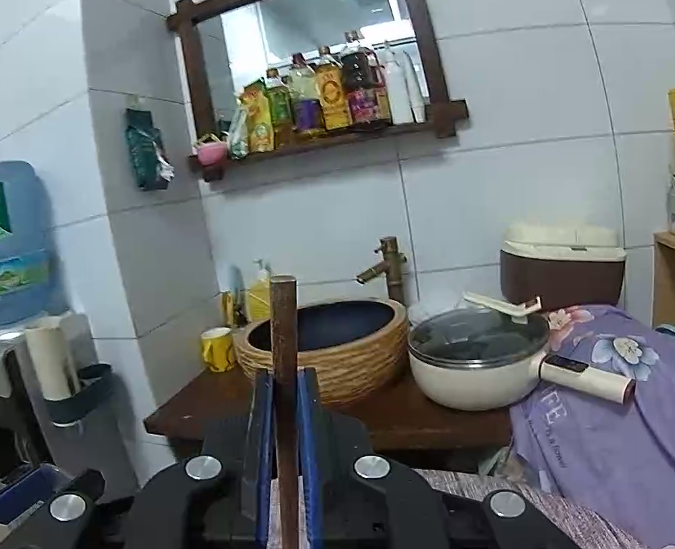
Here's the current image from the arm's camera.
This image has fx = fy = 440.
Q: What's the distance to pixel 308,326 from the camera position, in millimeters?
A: 1114 mm
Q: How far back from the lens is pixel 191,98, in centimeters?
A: 118.0 cm
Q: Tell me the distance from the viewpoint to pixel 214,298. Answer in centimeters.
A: 128.3 cm
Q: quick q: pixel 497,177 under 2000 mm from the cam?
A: Yes
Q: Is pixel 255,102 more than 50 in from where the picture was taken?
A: No
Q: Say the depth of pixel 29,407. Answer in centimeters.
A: 76.6 cm
